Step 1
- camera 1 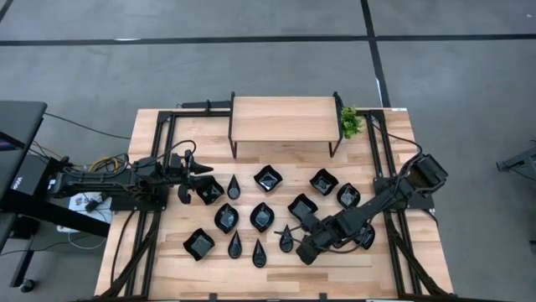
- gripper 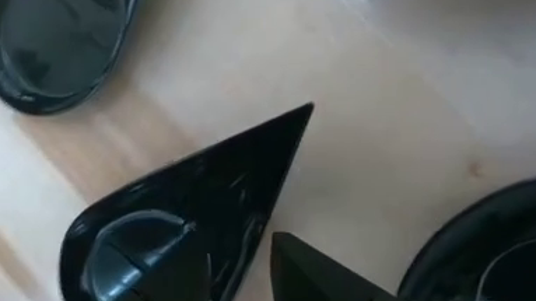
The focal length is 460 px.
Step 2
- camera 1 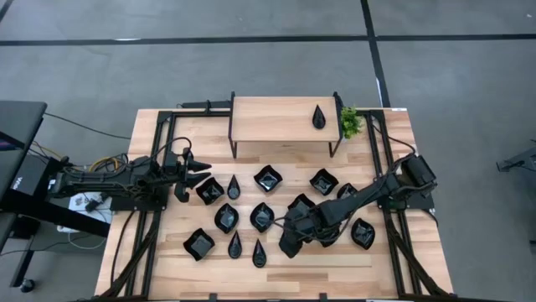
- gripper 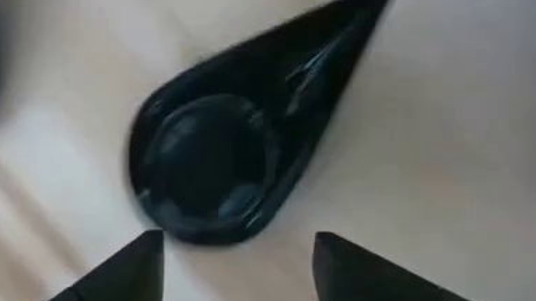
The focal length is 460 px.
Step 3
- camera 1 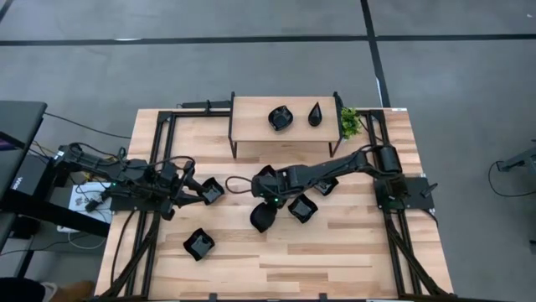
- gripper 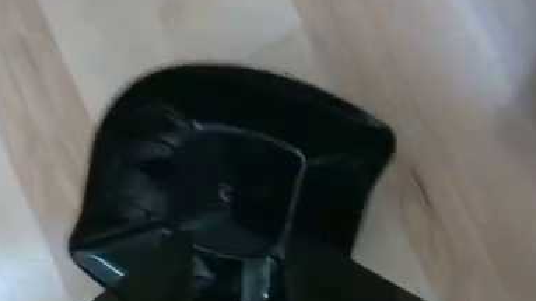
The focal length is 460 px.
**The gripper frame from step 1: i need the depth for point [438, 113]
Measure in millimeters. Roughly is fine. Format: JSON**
{"answer_mm": 114}

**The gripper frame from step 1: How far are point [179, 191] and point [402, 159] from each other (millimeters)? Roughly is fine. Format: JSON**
{"answer_mm": 56}

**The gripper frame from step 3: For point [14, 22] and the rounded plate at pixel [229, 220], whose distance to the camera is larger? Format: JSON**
{"answer": "point [14, 22]"}

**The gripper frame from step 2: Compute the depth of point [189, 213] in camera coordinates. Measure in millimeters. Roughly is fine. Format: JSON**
{"answer_mm": 137}

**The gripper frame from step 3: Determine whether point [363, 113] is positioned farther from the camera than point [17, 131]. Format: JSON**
{"answer": false}

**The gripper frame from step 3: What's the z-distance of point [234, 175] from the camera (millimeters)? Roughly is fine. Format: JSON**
{"answer_mm": 132}

